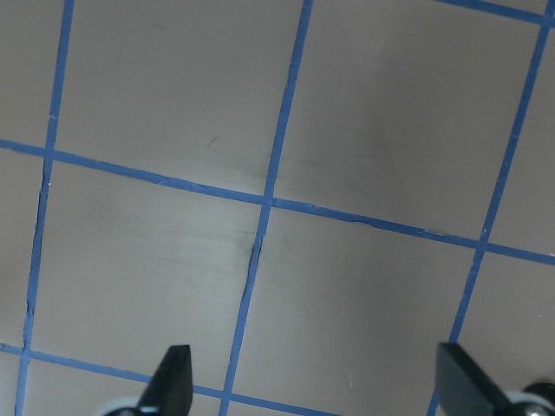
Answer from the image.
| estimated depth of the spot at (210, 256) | 17.7 in |
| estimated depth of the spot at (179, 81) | 16.5 in |
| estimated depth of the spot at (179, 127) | 16.8 in |
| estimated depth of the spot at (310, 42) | 16.2 in |
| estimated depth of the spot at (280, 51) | 16.3 in |
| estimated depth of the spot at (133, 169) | 17.1 in |
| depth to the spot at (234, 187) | 17.2 in |
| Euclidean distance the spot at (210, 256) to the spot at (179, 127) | 5.7 in |
